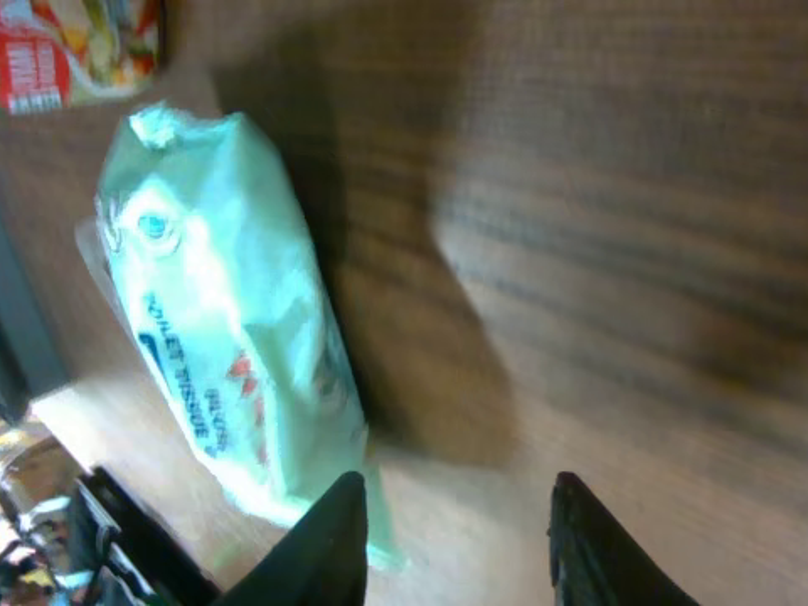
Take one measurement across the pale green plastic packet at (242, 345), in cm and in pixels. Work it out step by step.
Physical size ≈ 4.6 cm
Opposite edges: (153, 373), (331, 318)
Size in the image = √((331 − 153)² + (373 − 318)²) = 186 px
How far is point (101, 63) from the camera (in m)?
0.14
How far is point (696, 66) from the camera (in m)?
0.07
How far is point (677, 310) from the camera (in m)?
0.09
